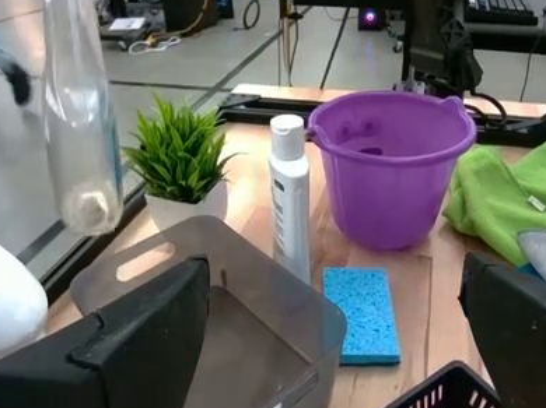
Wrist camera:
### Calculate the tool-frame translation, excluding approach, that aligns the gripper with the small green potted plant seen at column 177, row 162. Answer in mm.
left by 131, down by 70

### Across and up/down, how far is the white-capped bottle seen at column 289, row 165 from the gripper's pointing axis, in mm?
left by 18, down by 47

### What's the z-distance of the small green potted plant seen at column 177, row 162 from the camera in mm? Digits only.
448

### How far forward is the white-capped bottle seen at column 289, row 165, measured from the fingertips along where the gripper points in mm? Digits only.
249

